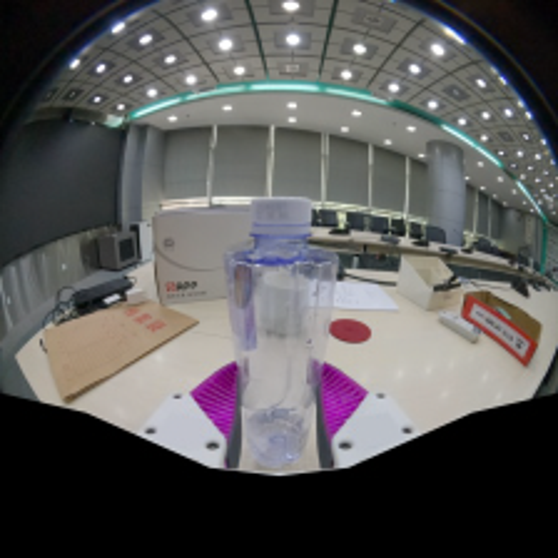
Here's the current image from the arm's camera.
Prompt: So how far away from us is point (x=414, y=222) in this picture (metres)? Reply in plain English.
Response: The image puts point (x=414, y=222) at a depth of 5.59 m.

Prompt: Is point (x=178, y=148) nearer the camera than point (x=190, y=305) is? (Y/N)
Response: N.

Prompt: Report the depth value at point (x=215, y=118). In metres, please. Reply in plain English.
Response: The estimated depth of point (x=215, y=118) from the camera is 3.70 m.

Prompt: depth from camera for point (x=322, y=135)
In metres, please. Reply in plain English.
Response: From the viewpoint of this photo, point (x=322, y=135) is 4.67 m away.

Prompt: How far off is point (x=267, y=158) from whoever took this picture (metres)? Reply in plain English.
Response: Looking through the camera, point (x=267, y=158) is about 4.72 m away.

